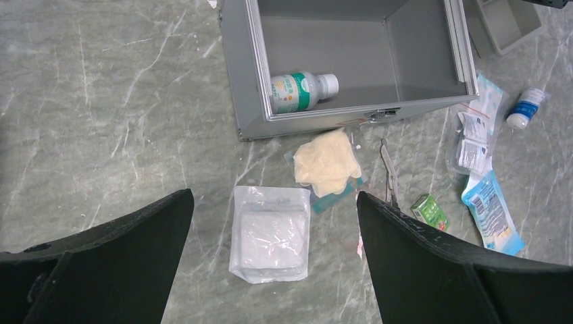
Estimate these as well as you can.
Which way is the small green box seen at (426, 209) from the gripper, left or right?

Right

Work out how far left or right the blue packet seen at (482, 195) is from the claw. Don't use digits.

Three hundred seventeen millimetres right

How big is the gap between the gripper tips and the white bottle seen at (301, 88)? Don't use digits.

Two hundred five millimetres

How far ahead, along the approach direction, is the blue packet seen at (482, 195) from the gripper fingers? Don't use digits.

One hundred seventy-three millimetres

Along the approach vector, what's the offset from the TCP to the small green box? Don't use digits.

One hundred thirty-two millimetres

